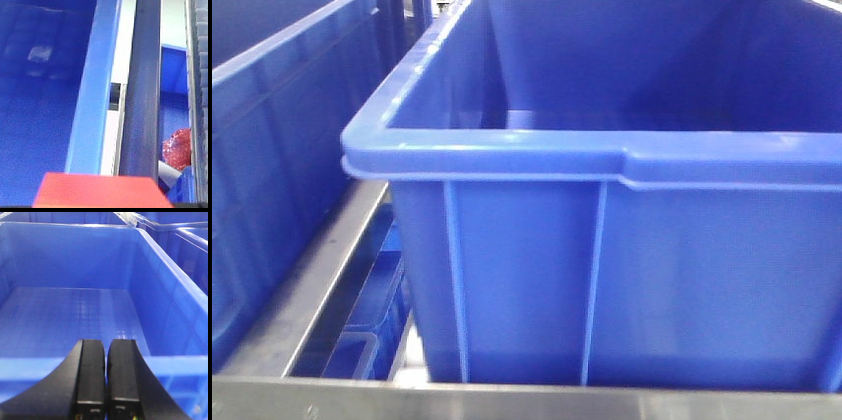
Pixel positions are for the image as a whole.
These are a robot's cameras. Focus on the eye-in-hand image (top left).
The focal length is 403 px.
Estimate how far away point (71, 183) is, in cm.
10.9
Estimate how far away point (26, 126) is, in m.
0.453
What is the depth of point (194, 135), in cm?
49.6
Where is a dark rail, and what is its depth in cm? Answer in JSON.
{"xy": [142, 79], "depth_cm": 50.9}
